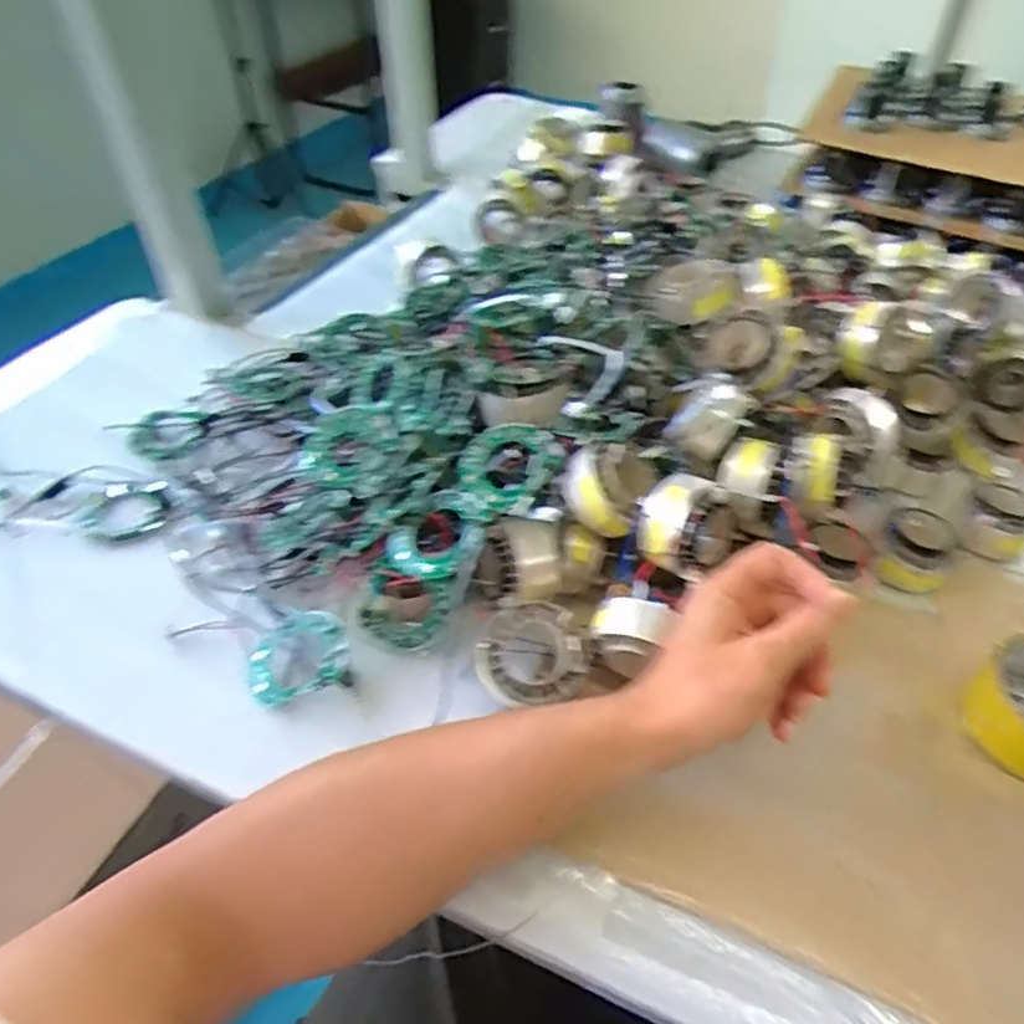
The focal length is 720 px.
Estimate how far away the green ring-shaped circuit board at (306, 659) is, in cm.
47.5
